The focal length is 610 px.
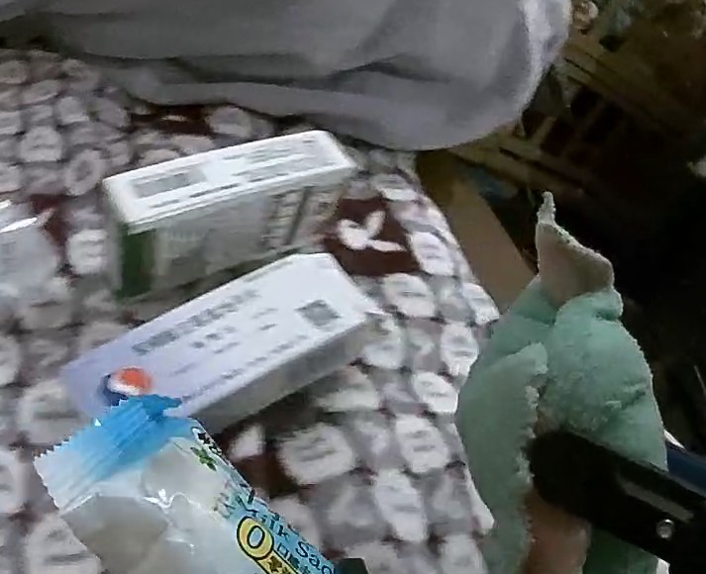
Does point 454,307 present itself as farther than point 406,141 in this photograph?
No

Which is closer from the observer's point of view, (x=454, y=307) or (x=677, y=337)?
(x=454, y=307)

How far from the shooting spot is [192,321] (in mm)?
216

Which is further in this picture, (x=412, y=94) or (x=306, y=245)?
(x=412, y=94)

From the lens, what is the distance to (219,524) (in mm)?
91

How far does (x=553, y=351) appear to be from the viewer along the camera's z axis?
14.3cm

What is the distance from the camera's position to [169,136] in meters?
0.324

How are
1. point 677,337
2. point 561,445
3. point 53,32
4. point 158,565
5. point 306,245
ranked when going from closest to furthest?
point 158,565, point 561,445, point 306,245, point 53,32, point 677,337

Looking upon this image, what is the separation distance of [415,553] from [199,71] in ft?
0.959

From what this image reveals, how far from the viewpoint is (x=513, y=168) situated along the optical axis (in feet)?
3.942

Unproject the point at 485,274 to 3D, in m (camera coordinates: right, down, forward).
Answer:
(0.080, -0.010, 0.365)

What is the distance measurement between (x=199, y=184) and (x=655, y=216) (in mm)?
1166

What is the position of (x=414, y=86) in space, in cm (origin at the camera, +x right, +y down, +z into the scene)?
(4.1, -12.5, 36.5)

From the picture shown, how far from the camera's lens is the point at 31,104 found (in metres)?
0.312

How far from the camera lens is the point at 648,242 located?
1.188 m

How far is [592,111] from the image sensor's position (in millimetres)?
1136

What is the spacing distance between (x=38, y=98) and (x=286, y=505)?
27.7 centimetres

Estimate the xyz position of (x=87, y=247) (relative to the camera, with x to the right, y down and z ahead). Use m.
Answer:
(-0.116, -0.021, 0.254)

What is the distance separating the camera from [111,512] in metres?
0.083

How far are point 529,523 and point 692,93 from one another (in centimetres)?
132.8

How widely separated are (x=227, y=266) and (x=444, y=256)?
0.390 ft

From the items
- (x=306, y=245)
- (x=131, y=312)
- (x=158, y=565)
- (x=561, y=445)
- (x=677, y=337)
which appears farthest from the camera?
(x=677, y=337)

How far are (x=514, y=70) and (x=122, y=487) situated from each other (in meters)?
0.364
